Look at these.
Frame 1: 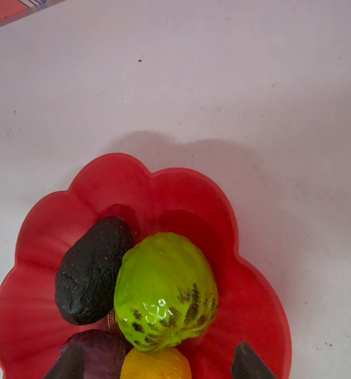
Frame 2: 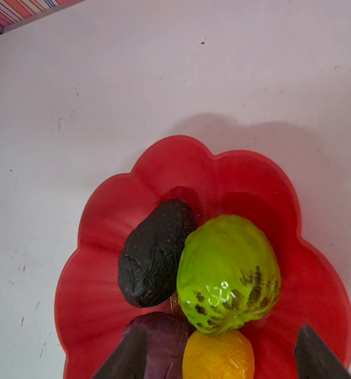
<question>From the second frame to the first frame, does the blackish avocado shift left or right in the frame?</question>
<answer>Left</answer>
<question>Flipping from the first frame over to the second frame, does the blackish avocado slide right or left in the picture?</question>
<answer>Right</answer>
